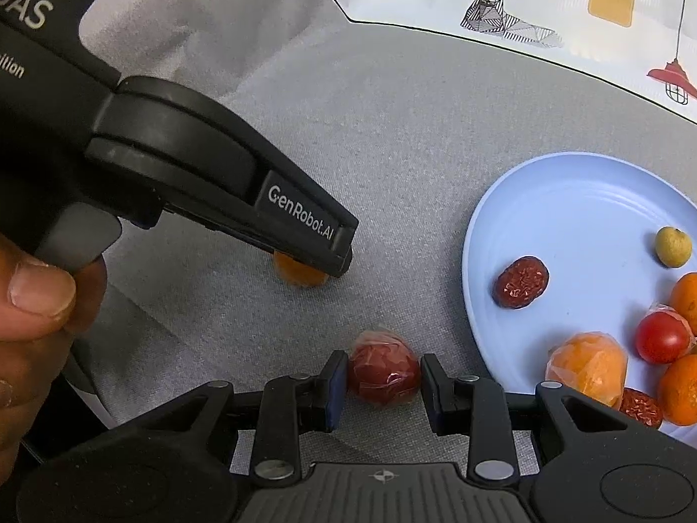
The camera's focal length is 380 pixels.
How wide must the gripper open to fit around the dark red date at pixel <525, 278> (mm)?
21 mm

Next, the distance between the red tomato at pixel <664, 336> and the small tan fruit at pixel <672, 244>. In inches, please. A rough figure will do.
3 in

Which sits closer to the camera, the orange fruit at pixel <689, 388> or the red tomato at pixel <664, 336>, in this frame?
The orange fruit

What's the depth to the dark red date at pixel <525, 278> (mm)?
181 mm

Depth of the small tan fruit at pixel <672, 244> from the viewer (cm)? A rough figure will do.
18 cm

